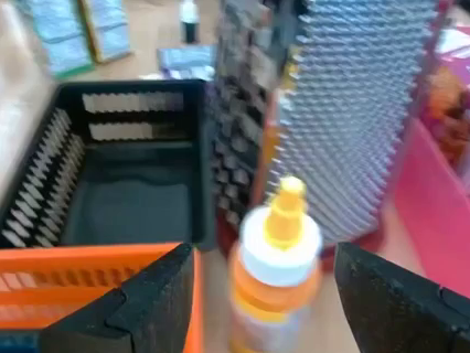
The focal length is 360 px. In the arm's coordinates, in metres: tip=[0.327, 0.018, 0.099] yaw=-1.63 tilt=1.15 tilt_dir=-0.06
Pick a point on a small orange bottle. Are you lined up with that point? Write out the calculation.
Small orange bottle: at (276, 271)
Going straight down, the gripper lands at: (256, 322)
Error right in the image ≈ 0.006 m
Error up in the image ≈ 0.006 m
Image right, in the arm's axes = (cos(yaw), sin(yaw)) = (cos(-1.63), sin(-1.63)) = (-0.059, -0.998)
Image up, in the arm's axes = (-sin(yaw), cos(yaw)) = (0.998, -0.059)
Move = error right × image right + error up × image up = 0.006 × (-0.059, -0.998) + 0.006 × (0.998, -0.059) = (0.006, -0.006) m
New position = tip + move = (0.327, 0.018) + (0.006, -0.006) = (0.333, 0.012) m
Length of the move = √(0.006² + (-0.006)²) = 0.008 m
Lined up (within 0.02 m)? 0.008 < 0.02, so yes
